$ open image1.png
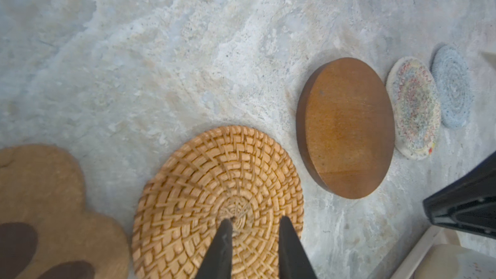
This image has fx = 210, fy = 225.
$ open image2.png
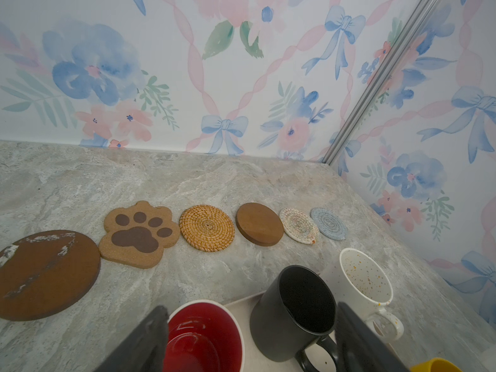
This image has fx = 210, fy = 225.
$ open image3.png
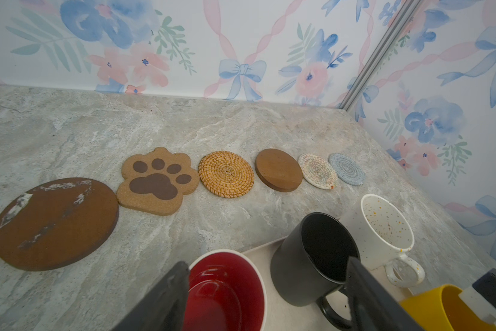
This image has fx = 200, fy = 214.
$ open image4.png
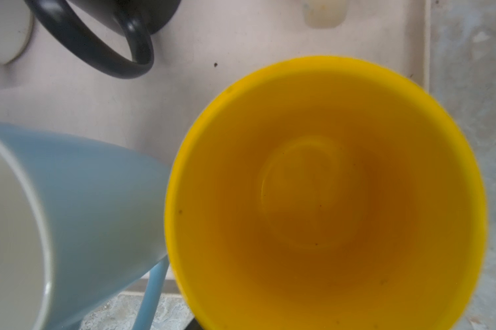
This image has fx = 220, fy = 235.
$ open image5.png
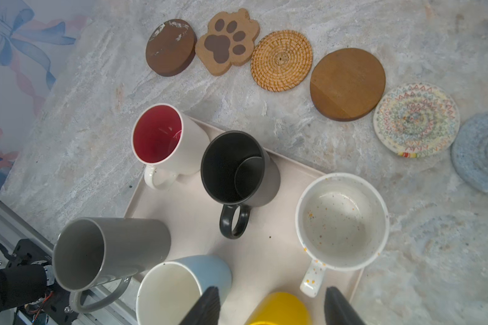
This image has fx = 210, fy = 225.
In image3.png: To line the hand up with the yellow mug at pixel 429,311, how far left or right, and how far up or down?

20.8 cm to the right; 18.5 cm down.

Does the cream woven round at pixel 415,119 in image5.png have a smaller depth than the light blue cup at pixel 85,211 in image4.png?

No.

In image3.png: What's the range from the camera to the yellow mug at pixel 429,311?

25.0 cm.

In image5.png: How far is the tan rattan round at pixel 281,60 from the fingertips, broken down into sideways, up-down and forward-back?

2.2 cm to the right; 10.0 cm up; 33.8 cm forward.

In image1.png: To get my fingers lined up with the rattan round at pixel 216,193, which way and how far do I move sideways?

1.9 cm to the left.

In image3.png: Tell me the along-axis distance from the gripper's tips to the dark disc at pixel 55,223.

11.9 cm.

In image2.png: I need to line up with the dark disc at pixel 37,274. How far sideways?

24.8 cm to the left.

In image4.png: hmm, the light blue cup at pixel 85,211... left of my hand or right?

Left.

